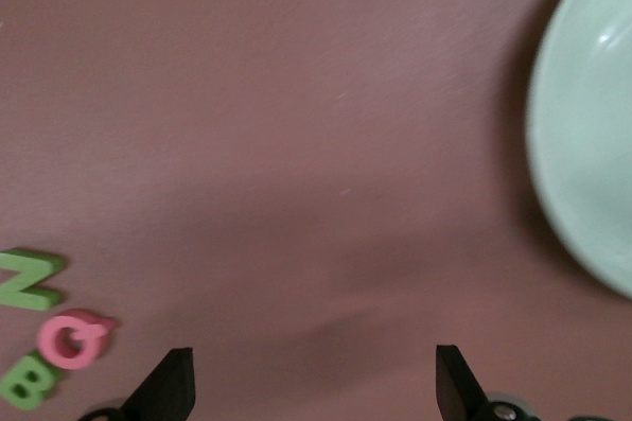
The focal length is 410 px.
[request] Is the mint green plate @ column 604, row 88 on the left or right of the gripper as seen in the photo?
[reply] Right.
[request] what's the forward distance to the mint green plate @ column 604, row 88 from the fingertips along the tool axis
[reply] ~5.2cm.
